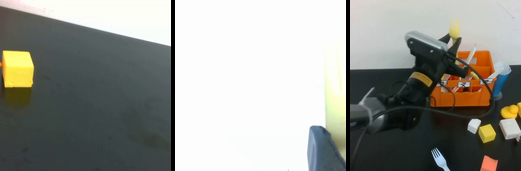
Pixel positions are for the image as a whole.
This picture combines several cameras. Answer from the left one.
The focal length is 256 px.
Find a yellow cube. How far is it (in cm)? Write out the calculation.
Position in the image: (18, 68)
Opposite edges: (18, 51), (18, 87)
Apparent size = 87 - 51 = 36 px
True size ~ 6.4 cm
Distance = focal length * true size / apparent size = 256 * 6.4 / 36 = 45.5 cm
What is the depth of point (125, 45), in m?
0.682
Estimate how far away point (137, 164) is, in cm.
39.9
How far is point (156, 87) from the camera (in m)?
0.570
